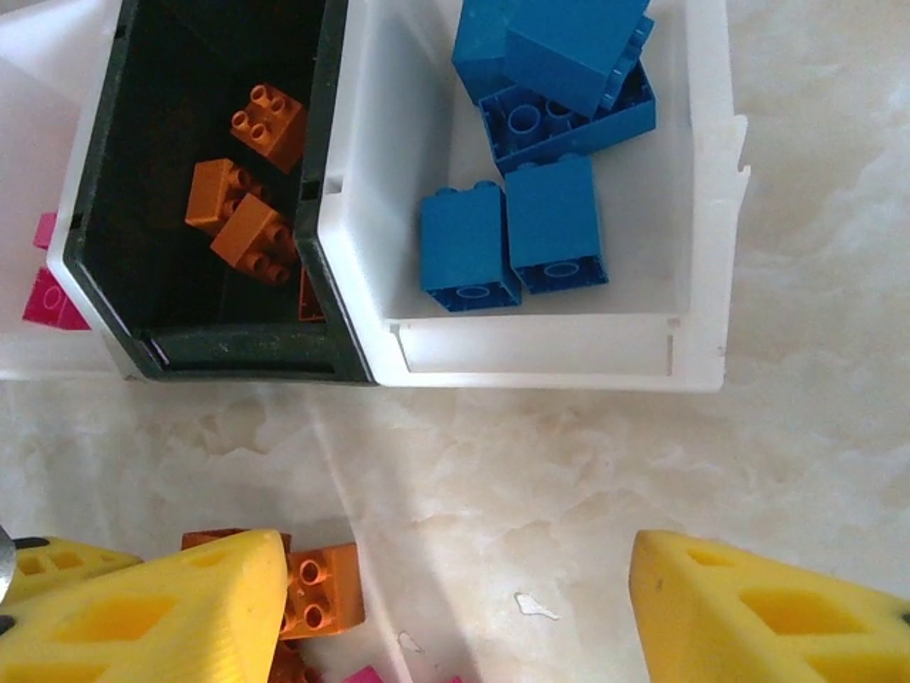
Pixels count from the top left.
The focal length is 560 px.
Operator: Left or right: which direction should I push the orange-brown brick at column 270, row 127 to widen its gap from the photo's centre line?
a. left
b. right
Robot: a
Operator: To have a horizontal scan of the image reach the blue brick at column 555, row 221 only after the orange-brown brick at column 270, row 127, should it begin at the left or right edge?
a. left
b. right
Robot: a
Operator: Which direction, as seen by the camera, would carry the blue brick at column 555, row 221 toward the pink lego at column 49, row 306 rather than away from it: left or right?
a. right
b. left
Robot: b
Operator: If detections are sorted by top-left-origin y in ascending order, which comes first, the pink lego at column 49, row 306 or the orange-brown brick at column 270, row 127?
a. the pink lego
b. the orange-brown brick
Robot: b
Operator: With view-space z negative in front of the camera, would the pink lego at column 49, row 306 or the blue brick at column 555, row 221 have a z of smaller magnitude? Choose the blue brick at column 555, row 221 or the pink lego at column 49, row 306.
a. the pink lego
b. the blue brick
Robot: b
Operator: As the wrist camera sees it, which direction, left or right, brings the gripper toward contact with the pink lego at column 49, row 306?
a. right
b. left
Robot: b
